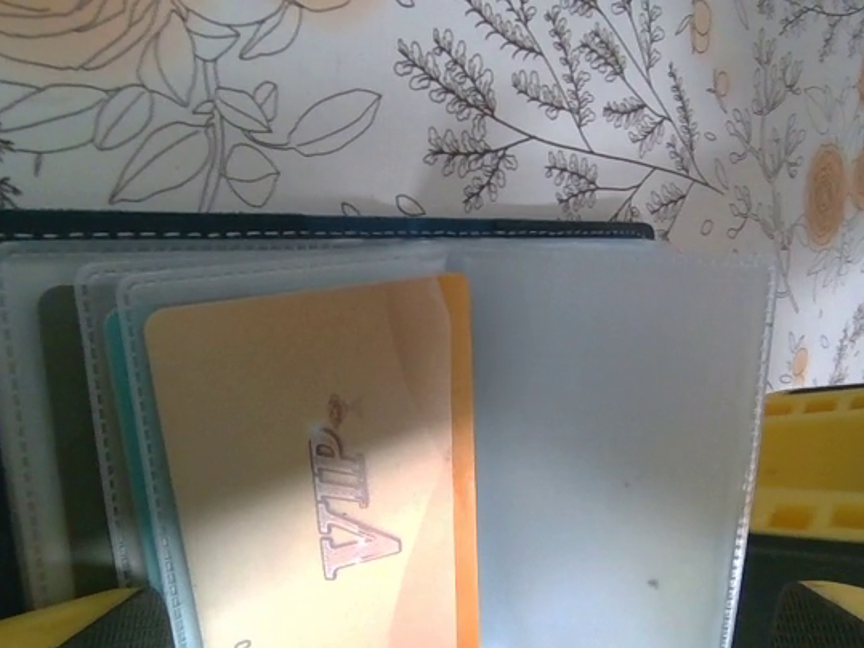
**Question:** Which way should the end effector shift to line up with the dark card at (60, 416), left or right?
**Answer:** left

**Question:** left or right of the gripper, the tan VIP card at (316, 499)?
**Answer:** left

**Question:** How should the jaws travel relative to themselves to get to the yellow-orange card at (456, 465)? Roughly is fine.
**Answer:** left: 0 cm, up: 1 cm and forward: 3 cm

